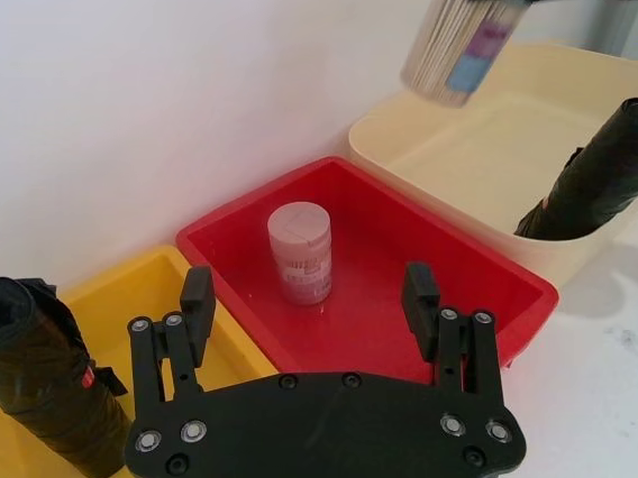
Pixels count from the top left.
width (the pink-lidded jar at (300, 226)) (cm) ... 4.5
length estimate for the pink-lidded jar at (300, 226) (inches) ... 3.4
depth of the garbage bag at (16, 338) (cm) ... 19.3
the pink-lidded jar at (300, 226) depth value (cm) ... 34.2
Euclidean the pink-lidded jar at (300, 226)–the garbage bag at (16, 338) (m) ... 0.203
